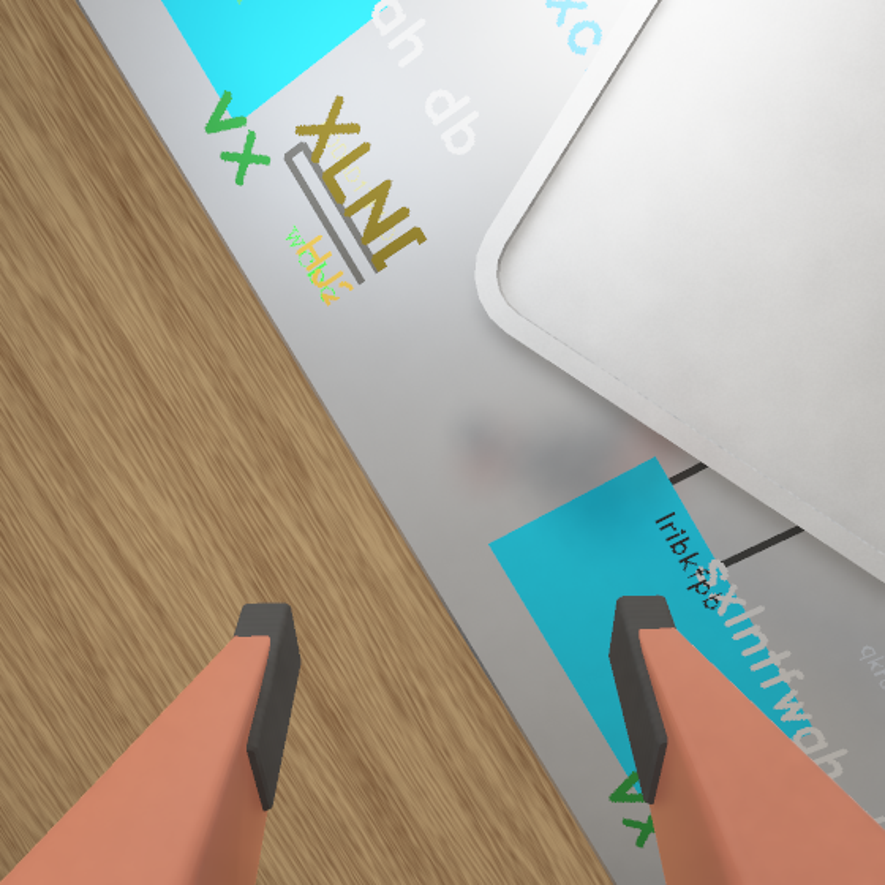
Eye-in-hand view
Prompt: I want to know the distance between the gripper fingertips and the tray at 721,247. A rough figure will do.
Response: roughly 15 cm

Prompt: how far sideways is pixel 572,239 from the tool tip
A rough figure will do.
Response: right by 4 cm

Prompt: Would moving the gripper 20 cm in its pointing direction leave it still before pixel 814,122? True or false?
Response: false

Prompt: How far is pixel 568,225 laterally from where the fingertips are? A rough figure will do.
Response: right by 4 cm

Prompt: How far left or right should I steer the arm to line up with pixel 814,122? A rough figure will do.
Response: right by 11 cm

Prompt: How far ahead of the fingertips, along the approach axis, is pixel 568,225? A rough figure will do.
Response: roughly 13 cm

